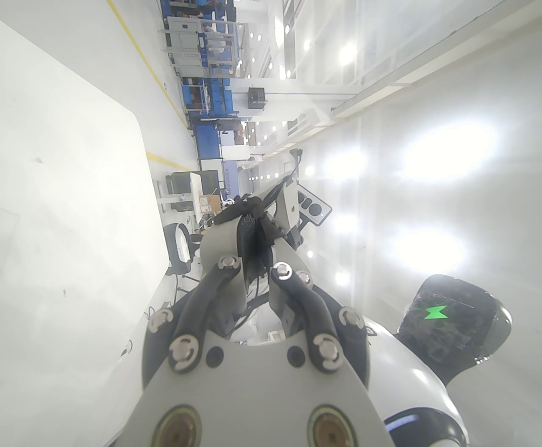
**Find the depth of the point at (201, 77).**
The z-distance from the camera to the point at (201, 77) is 4.86 m.

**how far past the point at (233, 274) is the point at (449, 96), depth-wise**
Relative to the point at (233, 274), the point at (449, 96) is further back by 2.84 m.

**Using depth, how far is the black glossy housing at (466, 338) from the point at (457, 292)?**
The black glossy housing at (466, 338) and the point at (457, 292) sit about 0.10 m from each other.

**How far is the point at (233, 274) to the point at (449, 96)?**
In the real scene, the point at (233, 274) and the point at (449, 96) are separated by 4.54 m, point to point.

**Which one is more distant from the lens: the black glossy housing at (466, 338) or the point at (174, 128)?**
Of the black glossy housing at (466, 338) and the point at (174, 128), the one with the larger depth is the point at (174, 128).

